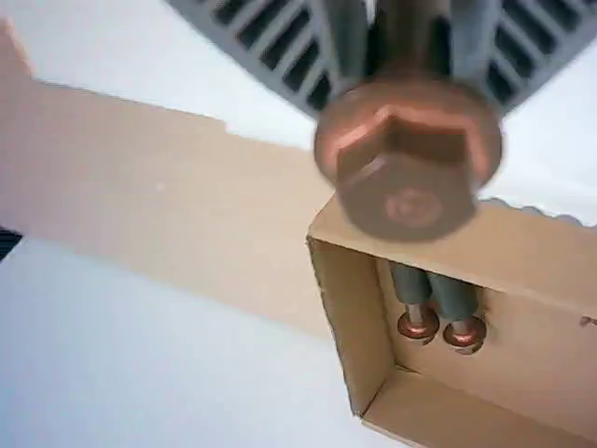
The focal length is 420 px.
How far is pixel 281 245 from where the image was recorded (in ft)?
1.260

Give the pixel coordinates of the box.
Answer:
(350,308)

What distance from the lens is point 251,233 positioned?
384 millimetres
